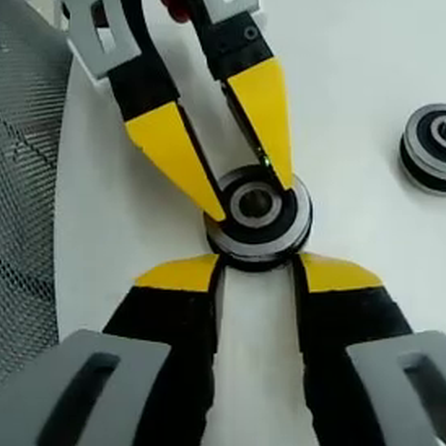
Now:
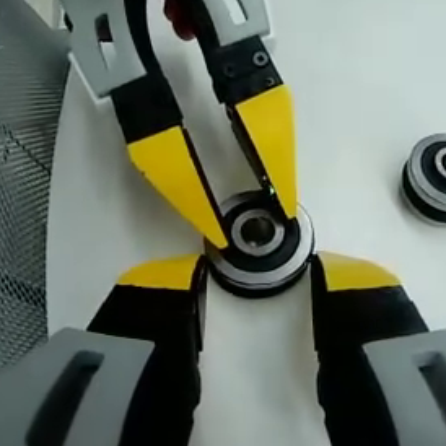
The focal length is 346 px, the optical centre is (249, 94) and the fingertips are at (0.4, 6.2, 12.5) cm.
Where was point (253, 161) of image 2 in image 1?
[248, 135]
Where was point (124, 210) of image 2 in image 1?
[128, 196]
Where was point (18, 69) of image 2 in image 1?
[22, 69]
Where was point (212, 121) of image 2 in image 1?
[210, 101]
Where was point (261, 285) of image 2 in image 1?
[260, 257]
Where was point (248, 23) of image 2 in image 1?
[237, 0]
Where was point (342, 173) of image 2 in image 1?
[339, 145]
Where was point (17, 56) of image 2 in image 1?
[20, 56]
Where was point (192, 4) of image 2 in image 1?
out of view
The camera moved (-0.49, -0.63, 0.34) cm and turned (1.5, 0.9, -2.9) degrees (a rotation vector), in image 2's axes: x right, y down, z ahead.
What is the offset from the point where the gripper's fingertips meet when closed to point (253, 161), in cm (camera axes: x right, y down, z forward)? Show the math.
In image 1: (248, 135)
Lens distortion: too large to triangulate
Depth ~ 13.5 cm
Right of the camera = (x - centre x) * depth / focal length = (253 - 249) * 13.5 / 346 = 0.2 cm
Down from the camera = (y - centre y) * depth / focal length = (161 - 94) * 13.5 / 346 = 2.6 cm
Offset = (right, down, depth) - fingertips = (0.2, 2.6, 13.5) - (0.4, 6.2, 12.5) = (-0.2, -3.6, 1.0) cm
Would the fingertips close on that exact spot? no
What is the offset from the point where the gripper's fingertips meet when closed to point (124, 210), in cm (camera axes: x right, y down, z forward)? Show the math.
In image 1: (128, 196)
Lens distortion: too large to triangulate
Depth ~ 15.1 cm
Right of the camera ~ -6.0 cm
Down from the camera ~ 5.5 cm
Offset = (right, down, depth) - fingertips = (-6.0, 5.5, 15.1) - (0.4, 6.2, 12.5) = (-6.4, -0.7, 2.6) cm
Would the fingertips close on that exact spot? no
